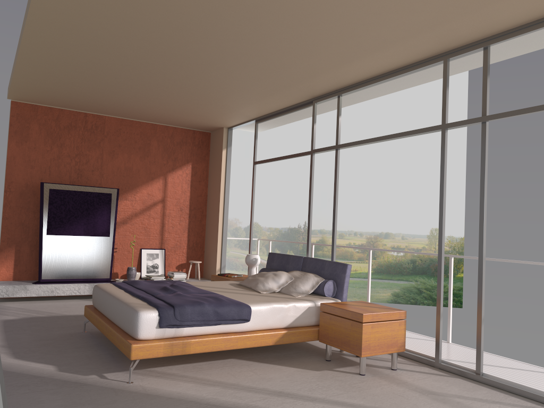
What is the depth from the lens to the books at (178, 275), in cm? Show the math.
Opposite edges: (167, 274), (186, 275)
Real size across the line of sight ≈ 35.7 cm
Size in the image = √((186 - 167)² + (275 - 274)²) = 19 px
Focal length ≈ 470 px
Depth = focal length · real size / size in the image = 470 · 35.7 / 19 = 883.1 cm
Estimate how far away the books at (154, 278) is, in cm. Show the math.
Opposite edges: (144, 278), (165, 278)
Real size across the line of sight ≈ 38.1 cm
Size in the image = 165 - 144 = 21 px
Depth = focal length · real size / size in the image = 470 · 38.1 / 21 = 852.7 cm
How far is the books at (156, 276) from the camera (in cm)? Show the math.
Opposite edges: (145, 276), (165, 276)
Real size across the line of sight ≈ 34.5 cm
Size in the image = 165 - 145 = 20 px
Depth = focal length · real size / size in the image = 470 · 34.5 / 20 = 810.8 cm
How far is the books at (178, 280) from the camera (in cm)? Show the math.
Opposite edges: (166, 279), (186, 280)
Real size across the line of sight ≈ 36.3 cm
Size in the image = √((186 - 166)² + (280 - 279)²) = 20 px
Depth = focal length · real size / size in the image = 470 · 36.3 / 20 = 853.0 cm
